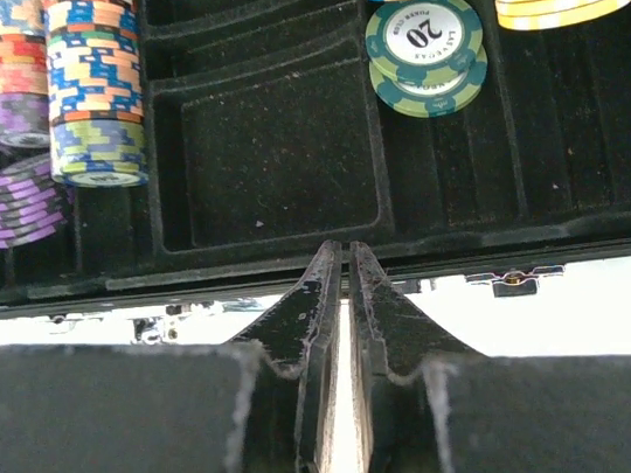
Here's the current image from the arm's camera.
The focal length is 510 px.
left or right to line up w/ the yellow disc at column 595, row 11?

Right.

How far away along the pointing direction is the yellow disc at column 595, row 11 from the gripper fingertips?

4.8 cm.

